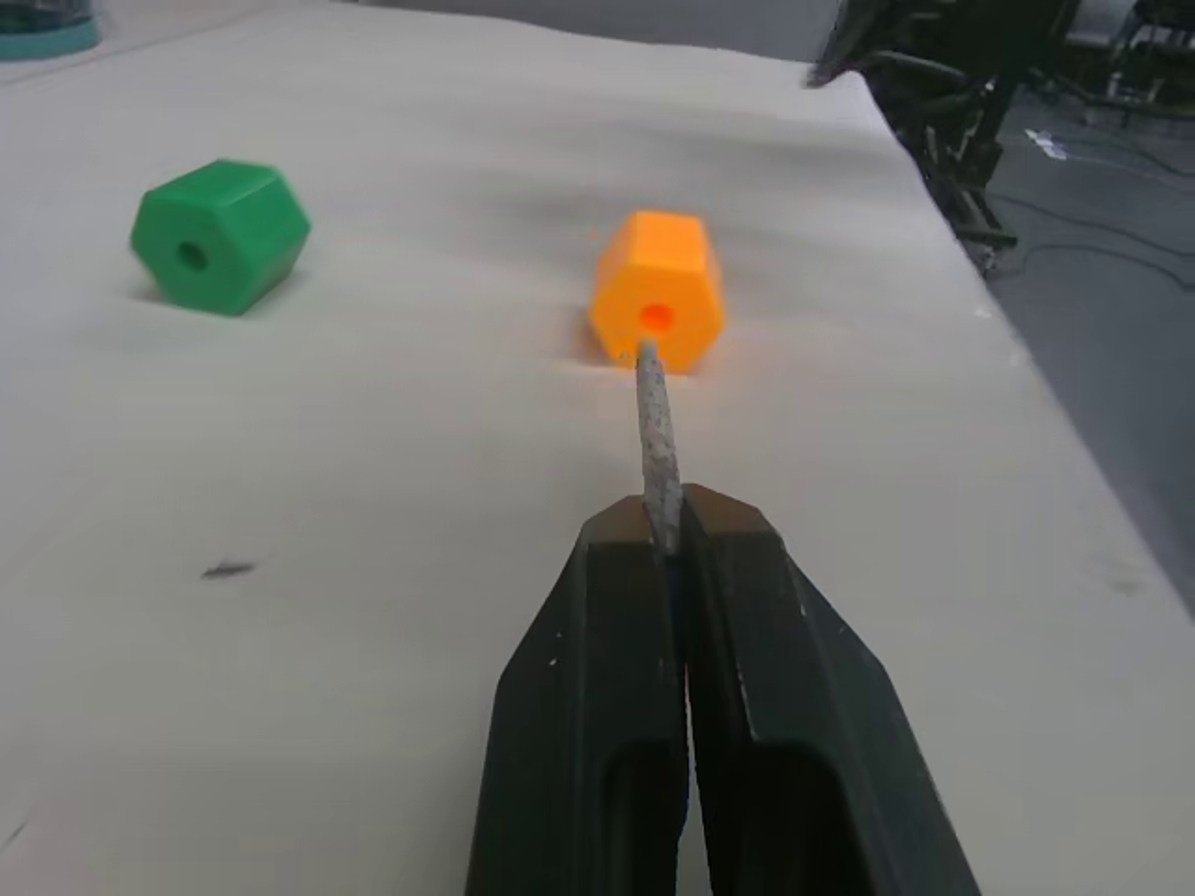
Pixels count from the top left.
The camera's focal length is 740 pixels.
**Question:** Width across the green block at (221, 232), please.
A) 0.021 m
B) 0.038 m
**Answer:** B

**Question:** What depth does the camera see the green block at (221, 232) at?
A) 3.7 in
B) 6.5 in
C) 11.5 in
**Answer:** B

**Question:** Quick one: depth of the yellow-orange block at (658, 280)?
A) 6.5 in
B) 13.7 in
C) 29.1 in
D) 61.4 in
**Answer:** A

